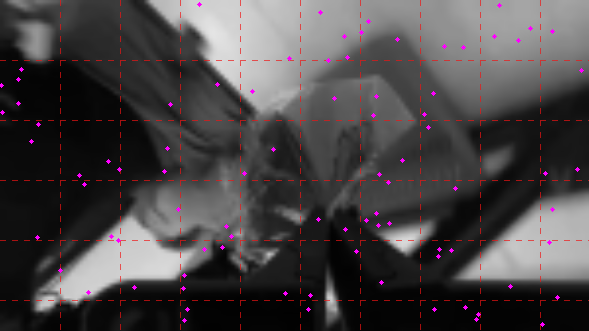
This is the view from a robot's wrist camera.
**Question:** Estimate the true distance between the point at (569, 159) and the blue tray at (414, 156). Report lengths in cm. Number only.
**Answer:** 8.9

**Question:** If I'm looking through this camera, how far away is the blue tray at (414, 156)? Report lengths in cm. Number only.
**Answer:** 21.7

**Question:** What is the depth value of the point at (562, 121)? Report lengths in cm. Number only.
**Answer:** 18.1

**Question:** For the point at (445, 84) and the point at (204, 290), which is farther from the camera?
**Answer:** point at (445, 84)

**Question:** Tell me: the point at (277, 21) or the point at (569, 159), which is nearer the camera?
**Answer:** point at (569, 159)

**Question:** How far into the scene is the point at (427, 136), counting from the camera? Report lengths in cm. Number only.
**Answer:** 20.3

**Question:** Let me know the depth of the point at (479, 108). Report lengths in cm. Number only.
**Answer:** 20.9

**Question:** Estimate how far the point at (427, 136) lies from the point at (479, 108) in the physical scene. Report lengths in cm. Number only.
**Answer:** 4.5

